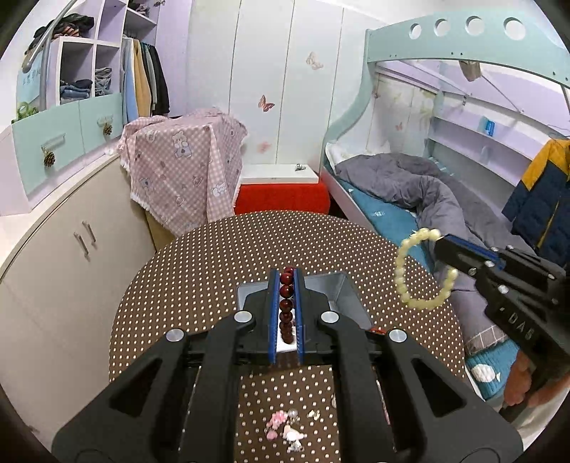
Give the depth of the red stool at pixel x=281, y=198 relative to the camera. ~152.0 cm
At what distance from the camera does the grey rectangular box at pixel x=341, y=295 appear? ~28.2 cm
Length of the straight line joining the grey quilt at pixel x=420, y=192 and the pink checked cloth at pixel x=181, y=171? ~123.3 cm
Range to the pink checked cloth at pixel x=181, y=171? ~92.0 cm
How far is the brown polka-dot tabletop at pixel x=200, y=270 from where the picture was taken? ~34.5 cm
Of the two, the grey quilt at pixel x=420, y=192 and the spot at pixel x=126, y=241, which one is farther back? the grey quilt at pixel x=420, y=192
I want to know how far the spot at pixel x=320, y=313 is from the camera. ~8.3 cm
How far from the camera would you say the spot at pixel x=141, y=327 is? ~23.4 cm
